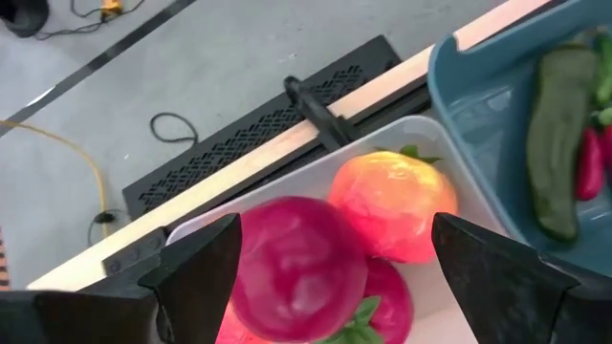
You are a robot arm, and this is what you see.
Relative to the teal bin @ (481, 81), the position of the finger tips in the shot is lower.
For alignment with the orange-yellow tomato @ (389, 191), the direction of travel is right.
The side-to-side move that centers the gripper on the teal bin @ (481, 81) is 11.3 centimeters right.
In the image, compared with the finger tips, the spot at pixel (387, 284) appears lower.
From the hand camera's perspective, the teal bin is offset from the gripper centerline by 4.3 centimeters up.
